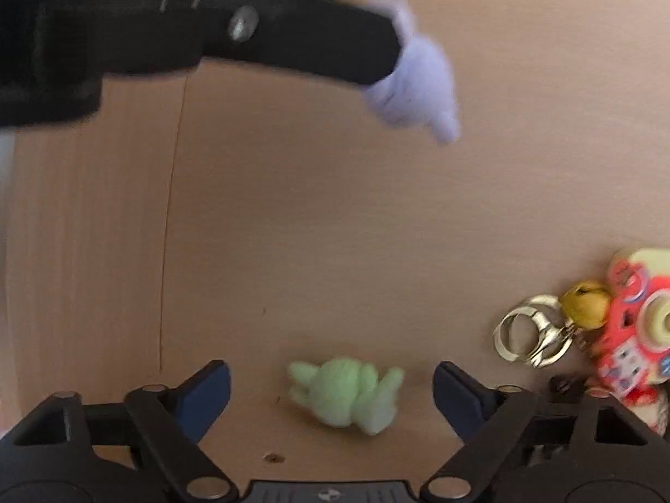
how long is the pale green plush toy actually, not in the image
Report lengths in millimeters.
46 mm
